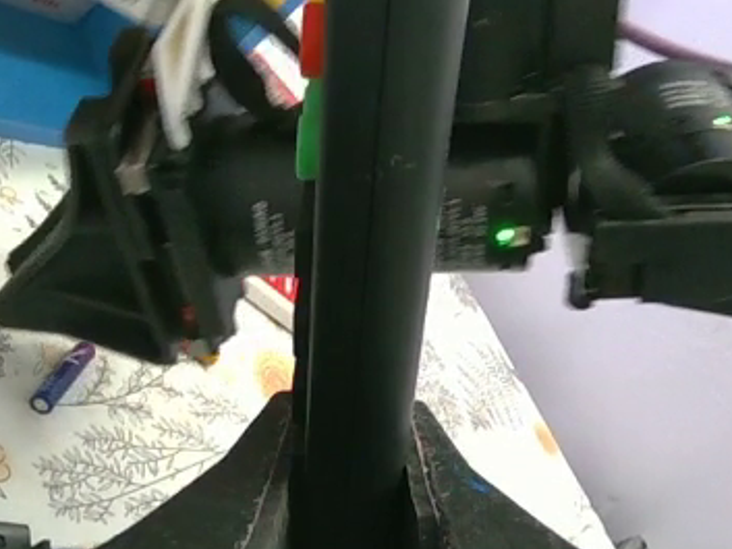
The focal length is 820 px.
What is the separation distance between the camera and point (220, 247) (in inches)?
10.43

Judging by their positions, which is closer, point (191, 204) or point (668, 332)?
point (191, 204)

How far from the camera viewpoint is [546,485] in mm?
707

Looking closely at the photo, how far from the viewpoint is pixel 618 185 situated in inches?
9.24

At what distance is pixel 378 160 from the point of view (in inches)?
3.12

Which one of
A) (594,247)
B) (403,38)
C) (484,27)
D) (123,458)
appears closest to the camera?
(403,38)

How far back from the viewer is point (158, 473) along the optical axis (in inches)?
14.67

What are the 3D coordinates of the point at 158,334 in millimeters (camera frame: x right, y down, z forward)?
(-74, 21, 288)

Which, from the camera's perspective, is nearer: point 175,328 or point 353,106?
point 353,106

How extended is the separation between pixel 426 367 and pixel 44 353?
0.348m

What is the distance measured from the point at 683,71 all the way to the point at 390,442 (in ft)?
0.726

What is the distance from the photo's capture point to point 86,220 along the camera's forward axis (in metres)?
0.263

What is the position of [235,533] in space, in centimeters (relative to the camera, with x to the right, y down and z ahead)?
(-1.4, 2.7, 8.3)

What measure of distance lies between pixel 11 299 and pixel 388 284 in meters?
0.252

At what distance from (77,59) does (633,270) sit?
0.365m

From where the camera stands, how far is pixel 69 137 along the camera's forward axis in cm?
23.3

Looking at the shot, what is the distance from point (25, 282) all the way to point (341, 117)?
24.7cm

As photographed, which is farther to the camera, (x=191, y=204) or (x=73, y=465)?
(x=73, y=465)

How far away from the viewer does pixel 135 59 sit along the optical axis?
0.844ft

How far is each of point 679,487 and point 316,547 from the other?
76.4cm

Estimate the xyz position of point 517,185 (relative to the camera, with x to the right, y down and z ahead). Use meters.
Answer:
(0.046, -0.027, 0.247)

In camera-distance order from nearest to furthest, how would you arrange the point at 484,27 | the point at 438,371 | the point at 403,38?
the point at 403,38, the point at 484,27, the point at 438,371

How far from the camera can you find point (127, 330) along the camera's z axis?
300mm
